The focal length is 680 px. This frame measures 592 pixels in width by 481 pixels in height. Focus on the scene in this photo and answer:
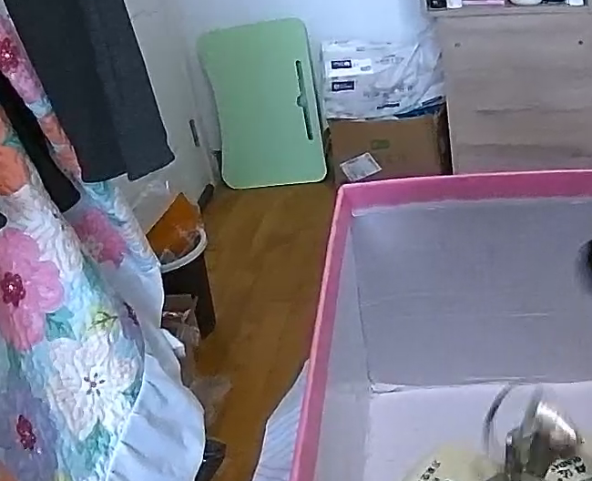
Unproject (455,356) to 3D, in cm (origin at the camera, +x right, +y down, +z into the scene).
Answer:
(7.4, 5.2, 30.4)

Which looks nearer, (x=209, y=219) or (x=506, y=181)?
(x=506, y=181)

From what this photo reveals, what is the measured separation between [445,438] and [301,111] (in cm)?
213.3

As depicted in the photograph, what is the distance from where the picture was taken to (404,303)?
29.5cm

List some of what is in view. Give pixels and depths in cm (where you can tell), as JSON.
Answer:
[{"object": "ring", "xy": [530, 430]}, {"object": "pink box", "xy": [325, 297]}, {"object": "green folding table", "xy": [266, 102], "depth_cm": 237.2}]

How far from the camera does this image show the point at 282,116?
237.5cm

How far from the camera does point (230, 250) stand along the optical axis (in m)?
2.07

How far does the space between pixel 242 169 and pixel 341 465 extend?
7.604 ft

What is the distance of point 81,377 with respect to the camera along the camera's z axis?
94.9 cm

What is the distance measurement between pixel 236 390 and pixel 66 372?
595 mm

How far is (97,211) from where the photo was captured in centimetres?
103.0

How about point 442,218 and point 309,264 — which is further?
point 309,264

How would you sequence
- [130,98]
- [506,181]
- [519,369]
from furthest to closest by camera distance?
1. [130,98]
2. [519,369]
3. [506,181]

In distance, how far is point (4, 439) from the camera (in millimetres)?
788

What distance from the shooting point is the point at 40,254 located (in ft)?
3.01

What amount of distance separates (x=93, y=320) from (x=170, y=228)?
1.889 feet

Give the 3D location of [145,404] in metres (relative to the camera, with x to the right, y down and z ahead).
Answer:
(-0.237, 0.252, 1.026)

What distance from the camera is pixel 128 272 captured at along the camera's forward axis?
1117 mm
